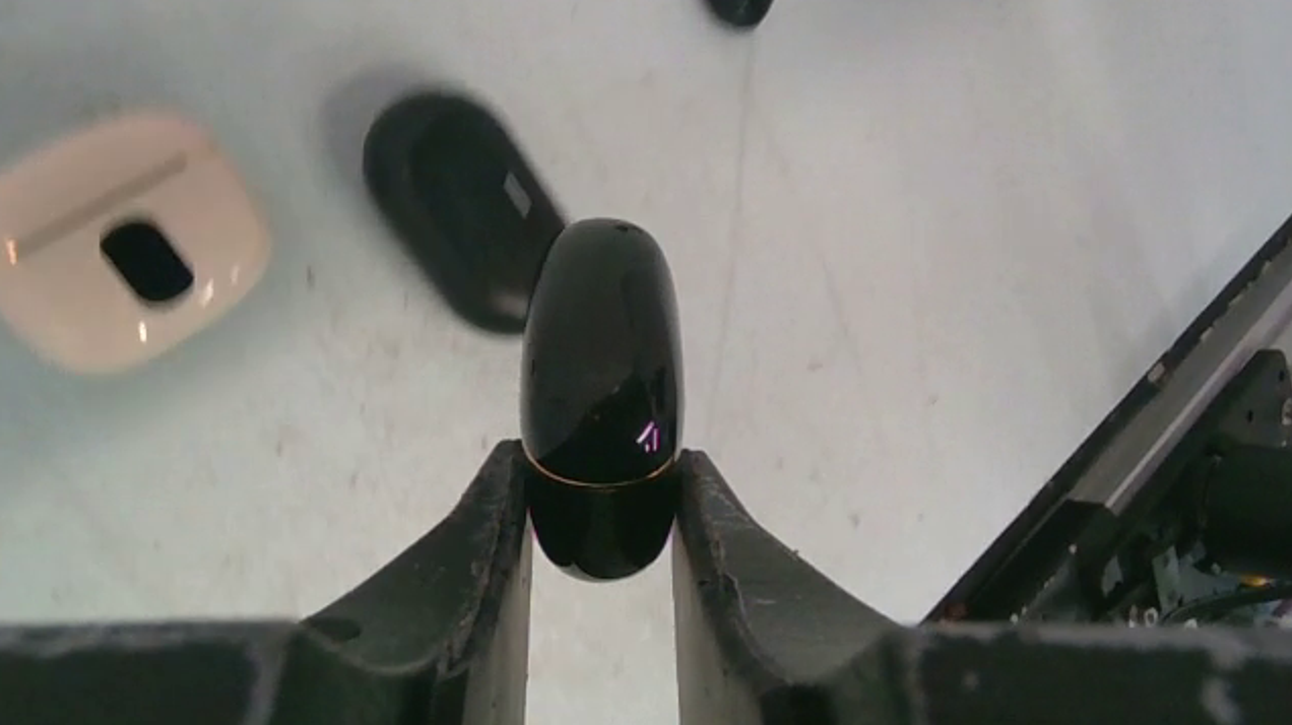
[request] If I'm looking through this camera, how far away is the cream-white case at x=112, y=238? Answer in m. Answer in a sentence.
[reply] The z-distance from the camera to the cream-white case at x=112, y=238 is 0.17 metres.
[request] If I'm looking through this camera, how far away is the glossy black pebble-shaped charging case at x=602, y=378? Answer in m. Answer in a sentence.
[reply] The z-distance from the camera to the glossy black pebble-shaped charging case at x=602, y=378 is 0.12 metres.
[request] How wide is the cream-white case at x=112, y=238 where the fingers would close on it? Answer in m. Answer in a sentence.
[reply] The width across the cream-white case at x=112, y=238 works out to 0.05 metres.
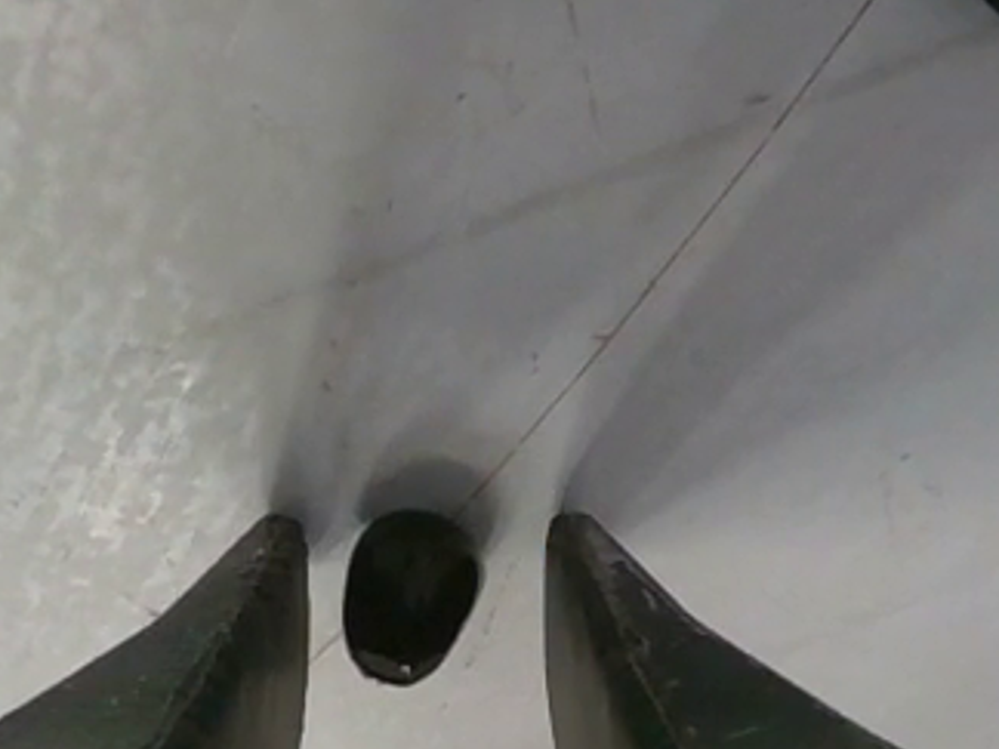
[request] If I'm looking through this camera, how far away is the small black earbud at x=414, y=590? Answer in m. Answer in a sentence.
[reply] The z-distance from the camera to the small black earbud at x=414, y=590 is 0.14 metres.
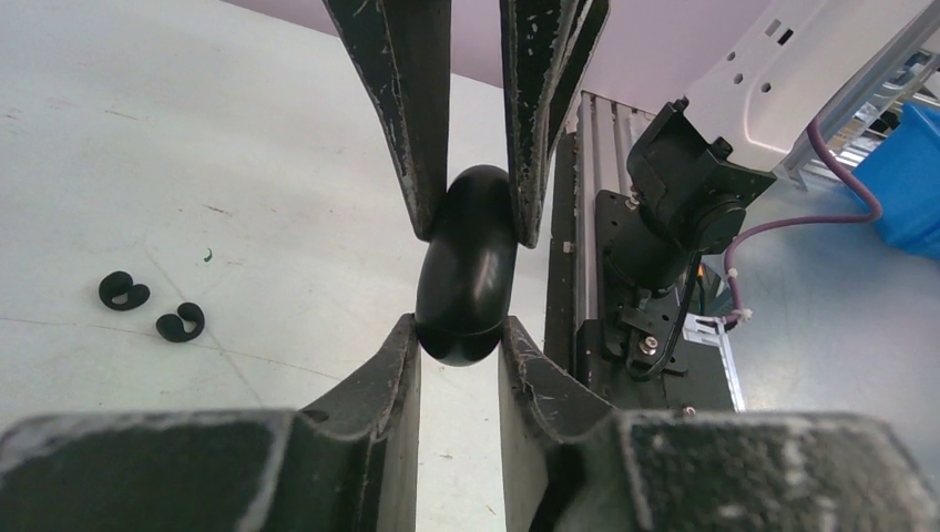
[request] If I'm looking through this camera, how far away is the black pebble-shaped charging case at x=472, y=254? Answer in m. Answer in a sentence.
[reply] The z-distance from the camera to the black pebble-shaped charging case at x=472, y=254 is 0.12 metres.
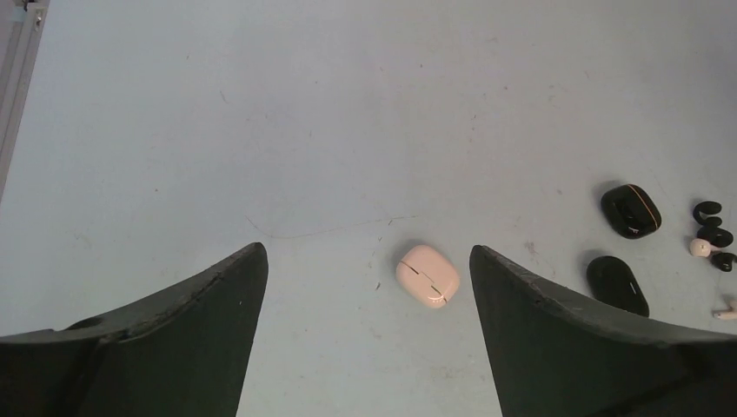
[request] If I'm looking through this camera, how far away is the pale pink case at x=428, y=276? Answer in m. Answer in a sentence.
[reply] The z-distance from the camera to the pale pink case at x=428, y=276 is 0.32 metres.
